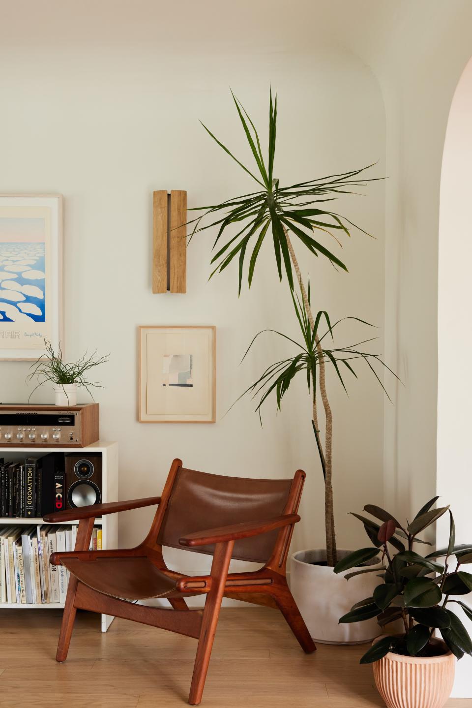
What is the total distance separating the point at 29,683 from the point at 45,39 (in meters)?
2.92

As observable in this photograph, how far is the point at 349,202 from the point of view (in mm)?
3410

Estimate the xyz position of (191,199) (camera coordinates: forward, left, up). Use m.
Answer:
(3.43, 0.25, 0.87)

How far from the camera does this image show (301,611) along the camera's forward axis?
111 inches

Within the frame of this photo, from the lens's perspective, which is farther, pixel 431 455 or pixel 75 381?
pixel 75 381

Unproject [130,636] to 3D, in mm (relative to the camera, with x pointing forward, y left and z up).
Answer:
(2861, 492, -1320)

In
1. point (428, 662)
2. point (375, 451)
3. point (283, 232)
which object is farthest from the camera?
point (375, 451)

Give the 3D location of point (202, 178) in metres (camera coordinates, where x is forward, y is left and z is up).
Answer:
(3.44, 0.19, 0.98)

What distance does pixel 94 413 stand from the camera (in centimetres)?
321

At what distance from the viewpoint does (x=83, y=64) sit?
10.6 ft

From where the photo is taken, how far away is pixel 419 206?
2723 mm

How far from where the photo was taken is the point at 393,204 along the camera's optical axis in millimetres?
3211

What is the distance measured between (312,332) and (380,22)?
148 cm

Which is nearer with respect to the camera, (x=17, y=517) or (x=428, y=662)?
(x=428, y=662)

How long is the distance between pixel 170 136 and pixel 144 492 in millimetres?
1995

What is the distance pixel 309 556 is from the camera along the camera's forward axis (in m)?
3.04

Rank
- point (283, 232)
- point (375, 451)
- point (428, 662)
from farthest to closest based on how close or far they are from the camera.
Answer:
point (375, 451) > point (283, 232) > point (428, 662)

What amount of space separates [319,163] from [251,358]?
1.15 m

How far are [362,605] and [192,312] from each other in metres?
1.77

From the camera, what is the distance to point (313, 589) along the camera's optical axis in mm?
2781

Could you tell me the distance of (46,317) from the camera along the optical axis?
3402 mm

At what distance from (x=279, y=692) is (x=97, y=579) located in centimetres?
82

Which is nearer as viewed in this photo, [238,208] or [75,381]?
[238,208]
